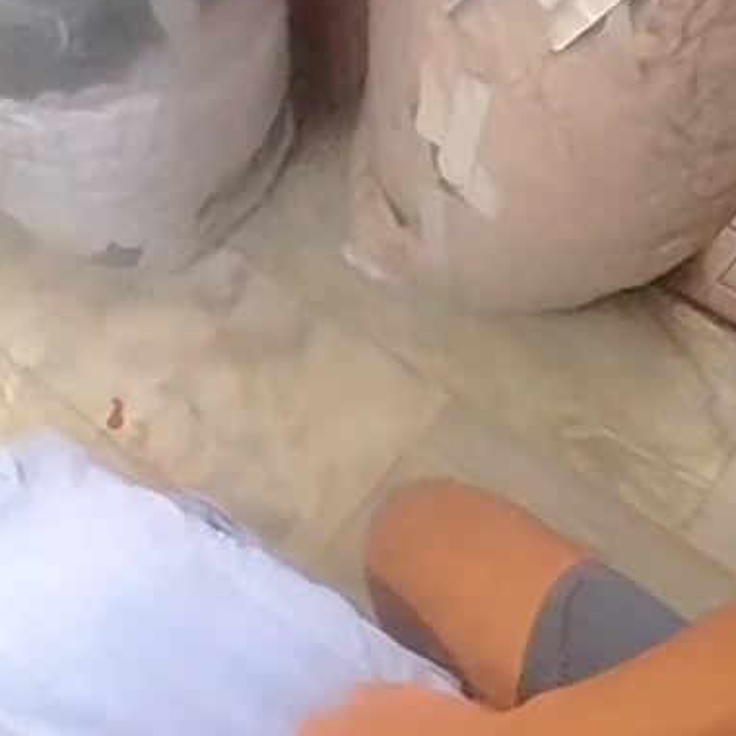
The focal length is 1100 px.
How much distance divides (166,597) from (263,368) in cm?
75.1

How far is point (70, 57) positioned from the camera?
3.812ft

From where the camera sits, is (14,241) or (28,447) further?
(14,241)

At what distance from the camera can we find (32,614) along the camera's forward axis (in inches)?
23.97

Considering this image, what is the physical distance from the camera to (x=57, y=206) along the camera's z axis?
4.344ft

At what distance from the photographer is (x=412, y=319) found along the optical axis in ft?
4.50

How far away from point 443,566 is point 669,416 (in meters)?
0.69

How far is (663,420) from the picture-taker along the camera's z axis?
1316 mm

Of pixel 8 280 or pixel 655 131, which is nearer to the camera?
pixel 655 131

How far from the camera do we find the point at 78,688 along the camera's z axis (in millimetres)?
579

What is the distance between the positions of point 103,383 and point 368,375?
344mm

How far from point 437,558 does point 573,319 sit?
0.74 metres

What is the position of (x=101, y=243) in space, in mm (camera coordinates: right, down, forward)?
(-333, -156, 1369)

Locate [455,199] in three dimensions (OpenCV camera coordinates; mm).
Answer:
(97, -189, 1220)

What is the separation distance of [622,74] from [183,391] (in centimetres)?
64.6

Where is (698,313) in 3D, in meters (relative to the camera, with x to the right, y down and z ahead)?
(0.414, -0.069, 1.387)

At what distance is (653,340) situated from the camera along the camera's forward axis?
1.38 meters

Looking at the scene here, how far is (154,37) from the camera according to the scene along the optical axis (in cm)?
117.5

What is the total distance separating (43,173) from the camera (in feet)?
4.19

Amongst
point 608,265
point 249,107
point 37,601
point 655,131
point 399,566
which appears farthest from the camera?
point 249,107

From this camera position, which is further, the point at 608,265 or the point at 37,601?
the point at 608,265

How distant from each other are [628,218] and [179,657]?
727 millimetres

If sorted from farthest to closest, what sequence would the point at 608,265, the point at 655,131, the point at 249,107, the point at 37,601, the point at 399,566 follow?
the point at 249,107, the point at 608,265, the point at 655,131, the point at 399,566, the point at 37,601
